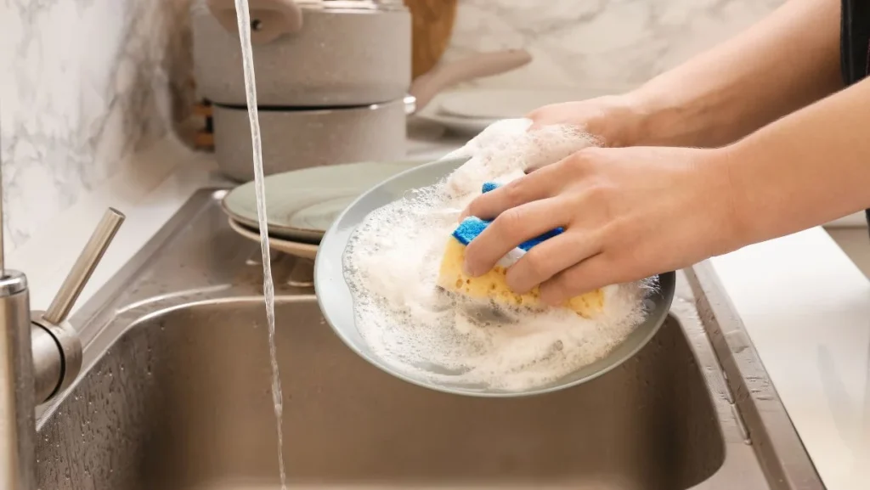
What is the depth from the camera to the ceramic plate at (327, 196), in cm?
77.4
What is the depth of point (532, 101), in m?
1.326
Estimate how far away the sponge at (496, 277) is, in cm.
55.6
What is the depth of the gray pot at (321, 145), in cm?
97.3
